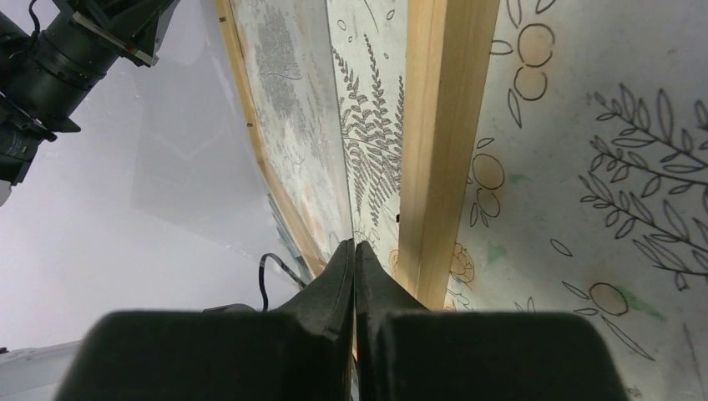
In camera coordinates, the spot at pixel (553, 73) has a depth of 7.5cm.
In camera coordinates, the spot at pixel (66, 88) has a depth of 36.2cm.
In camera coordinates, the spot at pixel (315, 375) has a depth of 4.6cm.
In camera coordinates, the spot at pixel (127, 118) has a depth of 54.5cm.
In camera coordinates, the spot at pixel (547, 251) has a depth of 9.3cm.
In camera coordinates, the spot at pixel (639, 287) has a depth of 7.3cm.
